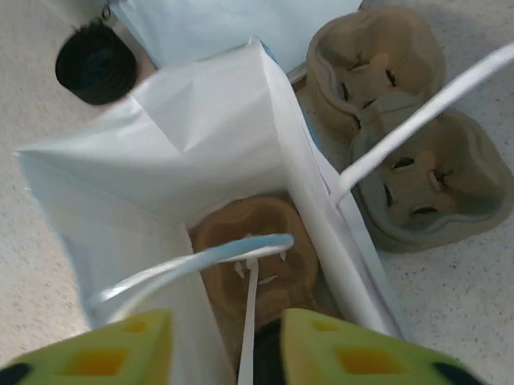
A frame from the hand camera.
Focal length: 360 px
When handing tools across in bottom-to-top image order, which of the takeout coffee at column 267, row 372 or the pulp cup carrier at column 244, row 219 passes over first?
[a] the pulp cup carrier
[b] the takeout coffee
b

With pixel rows counted downward from the top edge, which has the smaller row number, the pulp cup carrier at column 244, row 219 or the takeout coffee at column 267, row 372?
[a] the takeout coffee
[b] the pulp cup carrier
b

